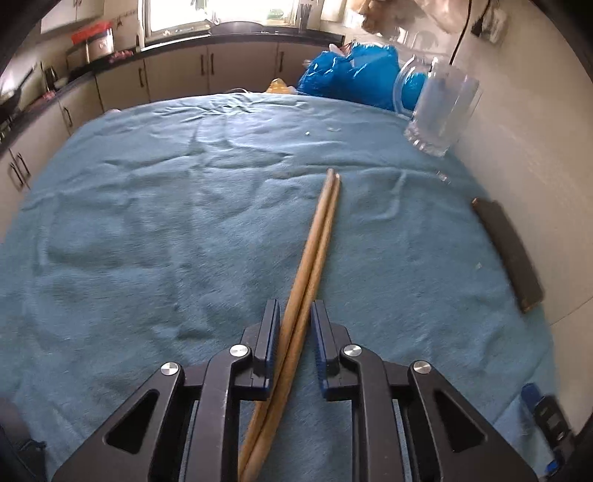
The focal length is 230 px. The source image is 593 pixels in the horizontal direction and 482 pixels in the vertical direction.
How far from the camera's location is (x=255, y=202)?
0.172 meters

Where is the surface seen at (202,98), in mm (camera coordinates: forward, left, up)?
(289, 148, 243)

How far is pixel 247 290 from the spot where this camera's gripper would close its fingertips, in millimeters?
29

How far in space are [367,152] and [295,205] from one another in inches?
5.24

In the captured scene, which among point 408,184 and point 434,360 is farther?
point 408,184

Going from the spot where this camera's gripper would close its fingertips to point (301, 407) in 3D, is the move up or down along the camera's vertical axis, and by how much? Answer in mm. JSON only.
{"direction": "down", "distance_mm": 49}

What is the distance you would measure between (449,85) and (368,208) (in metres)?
0.251

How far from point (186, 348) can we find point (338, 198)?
0.160 metres

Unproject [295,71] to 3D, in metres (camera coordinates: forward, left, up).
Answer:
(0.960, -0.005, 0.958)

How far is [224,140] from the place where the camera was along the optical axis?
21.9 centimetres

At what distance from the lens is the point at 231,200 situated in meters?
0.171

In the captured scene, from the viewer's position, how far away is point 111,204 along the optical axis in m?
0.153

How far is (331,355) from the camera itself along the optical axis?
3.05 inches

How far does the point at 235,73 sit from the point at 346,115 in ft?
3.398

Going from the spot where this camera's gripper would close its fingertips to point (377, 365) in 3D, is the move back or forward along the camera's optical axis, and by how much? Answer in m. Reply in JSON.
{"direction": "back", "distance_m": 0.061}

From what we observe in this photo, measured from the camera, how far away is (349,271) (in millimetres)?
150

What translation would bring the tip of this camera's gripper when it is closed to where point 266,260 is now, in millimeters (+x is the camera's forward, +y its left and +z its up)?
(15, 17, 27)

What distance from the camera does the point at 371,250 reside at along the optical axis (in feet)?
0.532

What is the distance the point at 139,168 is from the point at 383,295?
0.813 feet

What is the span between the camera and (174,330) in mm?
111

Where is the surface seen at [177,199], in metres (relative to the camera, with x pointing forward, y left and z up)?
(0.164, 0.095, 0.039)

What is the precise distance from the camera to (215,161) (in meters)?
0.196

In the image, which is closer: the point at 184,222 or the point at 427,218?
the point at 184,222

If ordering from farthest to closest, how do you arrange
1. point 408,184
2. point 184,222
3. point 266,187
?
1. point 408,184
2. point 266,187
3. point 184,222

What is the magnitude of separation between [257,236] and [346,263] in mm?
63

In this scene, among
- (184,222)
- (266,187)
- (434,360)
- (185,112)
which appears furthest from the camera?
(185,112)
